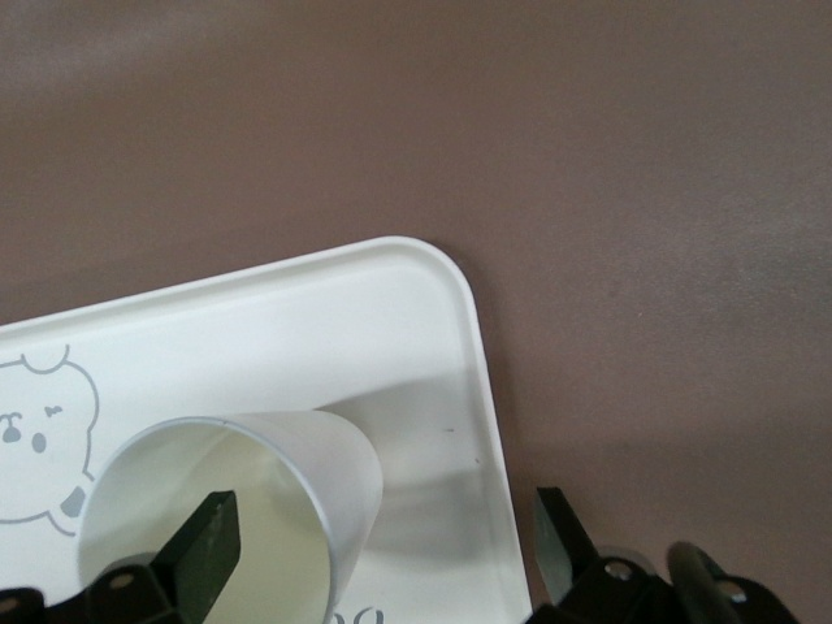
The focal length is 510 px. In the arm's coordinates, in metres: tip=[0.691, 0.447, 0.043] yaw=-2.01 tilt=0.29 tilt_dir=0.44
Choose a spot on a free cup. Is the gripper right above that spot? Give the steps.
Free cup: at (302, 471)
Spot straight below the gripper: (414, 467)
Error right in the image ≈ -0.013 m
Error up in the image ≈ 0.016 m
Image right, in the arm's axes = (cos(yaw), sin(yaw)) = (cos(-2.01), sin(-2.01)) = (-0.425, -0.905)
Image up, in the arm's axes = (-sin(yaw), cos(yaw)) = (0.905, -0.425)
Move = error right * image right + error up * image up = -0.013 * (-0.425, -0.905) + 0.016 * (0.905, -0.425) = (0.020, 0.005) m
Goal = tip + move = (0.691, 0.447) + (0.020, 0.005) = (0.711, 0.452) m
Distance to move = sqrt(0.020^2 + 0.005^2) = 0.021 m
Lined up (within 0.02 m)? 0.021 >= 0.02, so no
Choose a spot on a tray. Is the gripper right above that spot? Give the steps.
Tray: at (362, 330)
Spot straight below the gripper: (414, 467)
Error right in the image ≈ -0.022 m
Error up in the image ≈ 0.056 m
Image right, in the arm's axes = (cos(yaw), sin(yaw)) = (cos(-2.01), sin(-2.01)) = (-0.425, -0.905)
Image up, in the arm's axes = (-sin(yaw), cos(yaw)) = (0.905, -0.425)
Move = error right * image right + error up * image up = -0.022 * (-0.425, -0.905) + 0.056 * (0.905, -0.425) = (0.060, -0.004) m
Goal = tip + move = (0.691, 0.447) + (0.060, -0.004) = (0.751, 0.443) m
Distance to move = sqrt(0.060^2 + (-0.004)^2) = 0.060 m
Lined up (within 0.02 m)? 0.060 >= 0.02, so no
